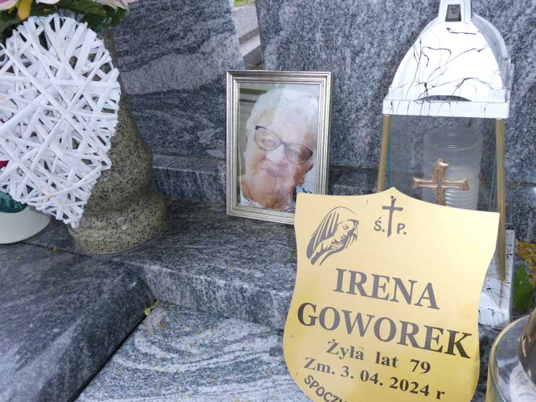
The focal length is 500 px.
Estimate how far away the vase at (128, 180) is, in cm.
65.3
